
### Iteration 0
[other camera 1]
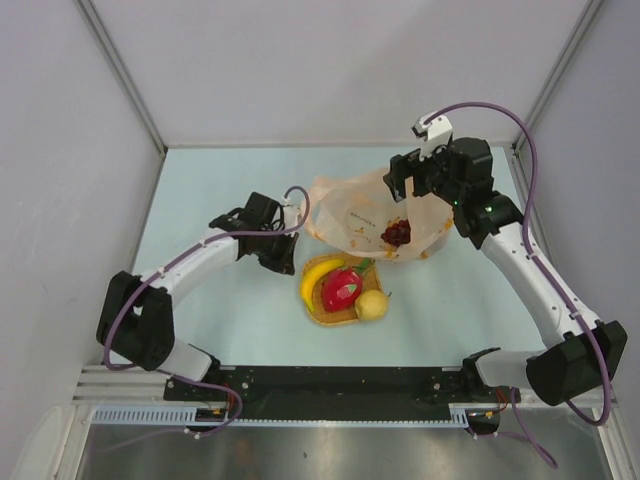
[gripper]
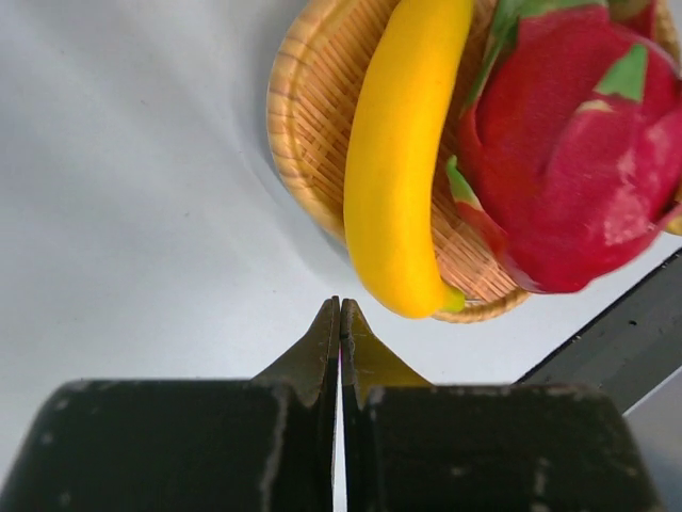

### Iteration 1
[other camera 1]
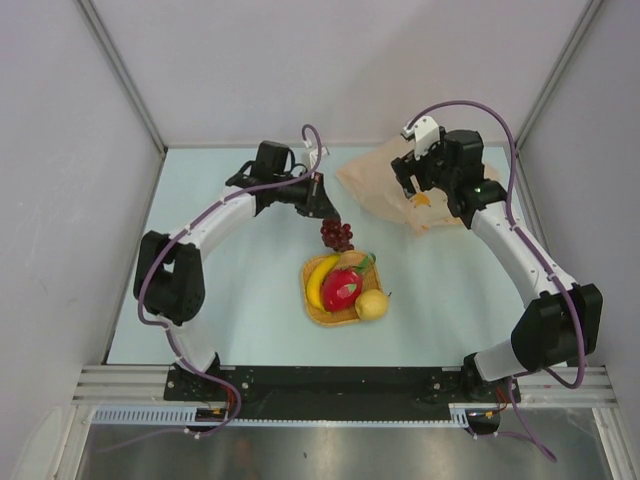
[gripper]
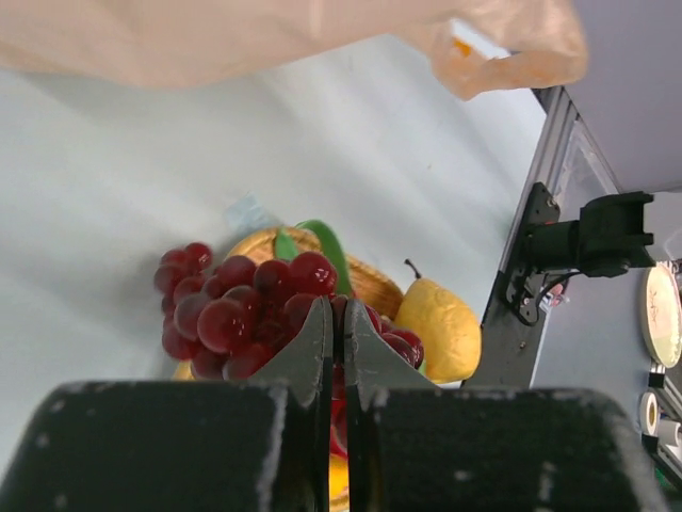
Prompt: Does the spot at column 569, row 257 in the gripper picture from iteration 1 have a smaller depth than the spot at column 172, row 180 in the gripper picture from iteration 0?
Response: no

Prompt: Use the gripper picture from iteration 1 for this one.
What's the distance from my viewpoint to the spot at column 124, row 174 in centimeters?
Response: 27.5 centimetres

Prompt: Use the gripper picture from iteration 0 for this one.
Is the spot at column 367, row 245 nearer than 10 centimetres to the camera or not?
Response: no

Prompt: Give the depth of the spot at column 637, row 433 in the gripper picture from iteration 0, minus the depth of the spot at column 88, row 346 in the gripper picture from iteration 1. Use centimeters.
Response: 14.9 centimetres

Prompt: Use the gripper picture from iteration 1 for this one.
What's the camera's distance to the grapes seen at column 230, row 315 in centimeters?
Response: 16.9 centimetres

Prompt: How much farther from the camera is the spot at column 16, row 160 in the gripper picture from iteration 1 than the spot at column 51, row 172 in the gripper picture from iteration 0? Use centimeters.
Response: 6.8 centimetres

